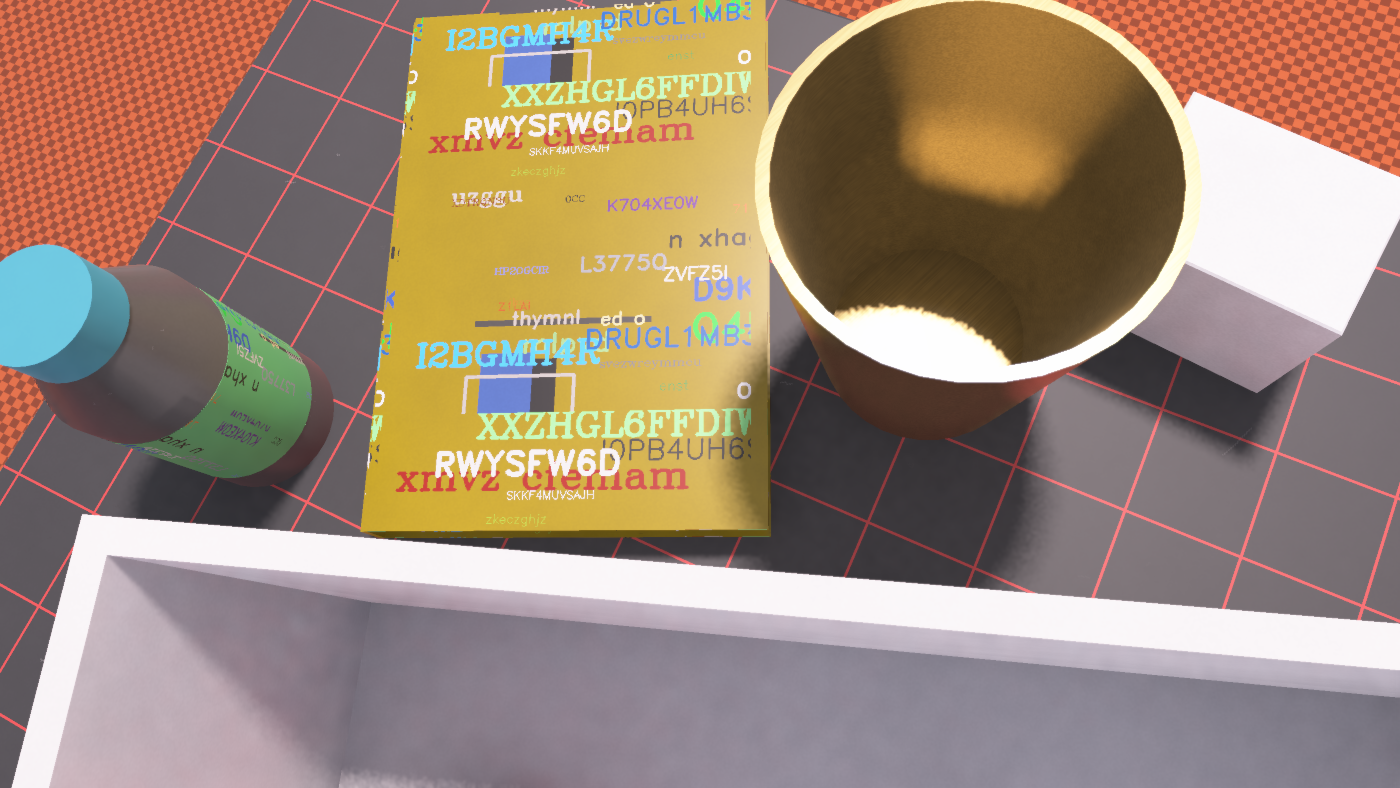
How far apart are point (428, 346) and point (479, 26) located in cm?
11.4

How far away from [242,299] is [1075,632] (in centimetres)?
28.7

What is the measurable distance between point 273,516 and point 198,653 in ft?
0.33

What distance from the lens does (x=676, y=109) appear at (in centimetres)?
32.4

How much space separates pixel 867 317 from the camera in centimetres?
30.9

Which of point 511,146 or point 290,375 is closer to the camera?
point 290,375

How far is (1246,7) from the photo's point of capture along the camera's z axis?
1.23m

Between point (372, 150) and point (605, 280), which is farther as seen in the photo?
point (372, 150)

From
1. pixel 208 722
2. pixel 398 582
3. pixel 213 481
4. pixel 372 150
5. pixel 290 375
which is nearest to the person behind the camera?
pixel 398 582

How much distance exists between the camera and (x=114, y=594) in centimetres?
19.5

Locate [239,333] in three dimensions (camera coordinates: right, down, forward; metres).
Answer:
(-0.126, -0.017, 0.277)

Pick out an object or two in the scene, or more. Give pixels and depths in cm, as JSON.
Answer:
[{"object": "cup", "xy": [972, 204], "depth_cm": 28.6}, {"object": "block", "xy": [1271, 248], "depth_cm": 25.1}]

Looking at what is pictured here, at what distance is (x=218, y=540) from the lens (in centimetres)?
19.1

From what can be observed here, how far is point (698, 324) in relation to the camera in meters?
0.30

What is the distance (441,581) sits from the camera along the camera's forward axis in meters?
0.18

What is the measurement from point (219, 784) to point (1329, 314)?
28.5 cm

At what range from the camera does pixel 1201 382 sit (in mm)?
295

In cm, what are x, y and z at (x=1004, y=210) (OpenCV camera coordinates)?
(8.5, -5.1, 28.1)
